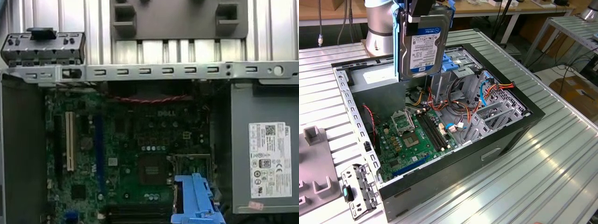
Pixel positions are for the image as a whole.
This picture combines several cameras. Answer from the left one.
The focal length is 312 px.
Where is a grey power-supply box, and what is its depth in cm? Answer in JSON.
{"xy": [273, 161], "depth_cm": 32.0}
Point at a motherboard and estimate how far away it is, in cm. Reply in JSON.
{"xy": [132, 161], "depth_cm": 46.2}
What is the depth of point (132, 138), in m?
0.46
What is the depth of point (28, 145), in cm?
39.4
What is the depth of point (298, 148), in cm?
31.9
